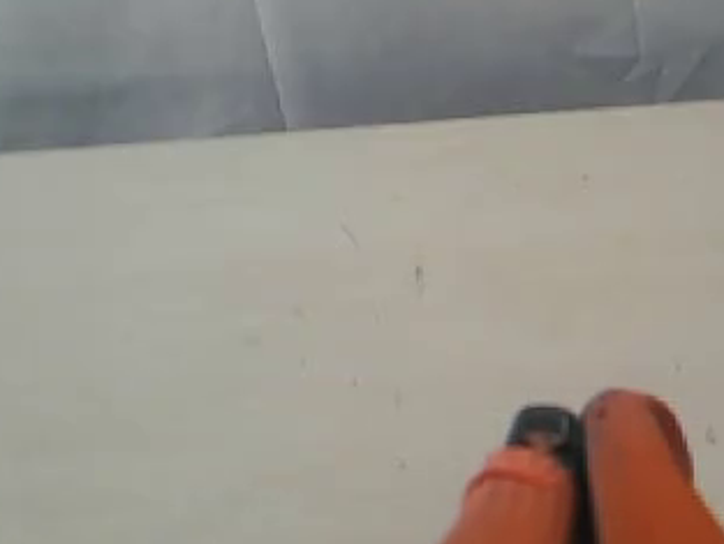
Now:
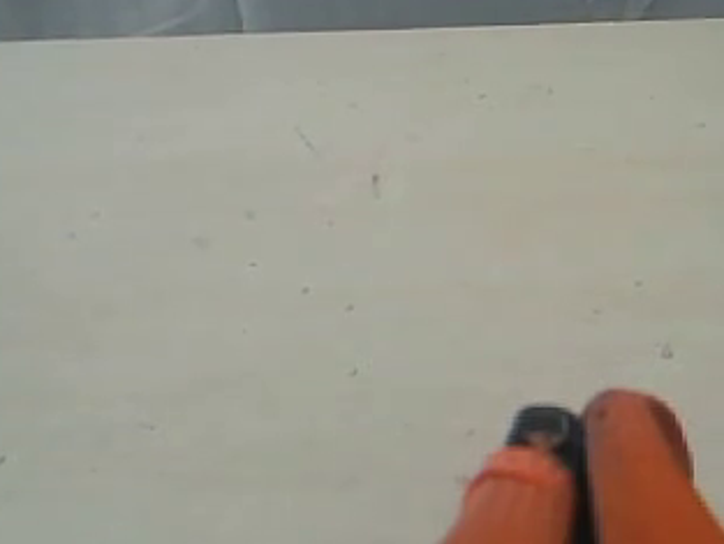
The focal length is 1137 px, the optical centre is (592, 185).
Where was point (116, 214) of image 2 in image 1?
[165, 315]
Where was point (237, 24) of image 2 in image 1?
[280, 123]
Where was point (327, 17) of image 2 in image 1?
[366, 115]
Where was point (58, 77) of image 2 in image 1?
[109, 184]
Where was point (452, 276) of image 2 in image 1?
[491, 366]
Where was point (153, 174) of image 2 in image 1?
[200, 275]
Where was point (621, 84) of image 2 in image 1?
[653, 170]
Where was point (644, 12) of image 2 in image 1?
[674, 98]
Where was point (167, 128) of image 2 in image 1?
[213, 229]
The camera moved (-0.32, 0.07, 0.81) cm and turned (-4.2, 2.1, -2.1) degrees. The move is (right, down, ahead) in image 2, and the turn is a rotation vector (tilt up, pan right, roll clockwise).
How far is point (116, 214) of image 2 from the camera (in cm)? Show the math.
Same point in image 1: (165, 315)
Lens distortion: small
Without the rotation = (165, 315) rotated by (4.2, -2.1, 2.1) degrees = (116, 216)
Shift in y = 216 - 214 = 2 px, too small to triangulate
Depth by eye ≈ 50.2 cm
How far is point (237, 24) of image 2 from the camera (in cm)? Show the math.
Same point in image 1: (280, 123)
Lens distortion: small
Without the rotation = (280, 123) rotated by (4.2, -2.1, 2.1) degrees = (236, 25)
Shift in x = 236 - 237 = -1 px, too small to triangulate
Depth by eye ≈ 75.6 cm
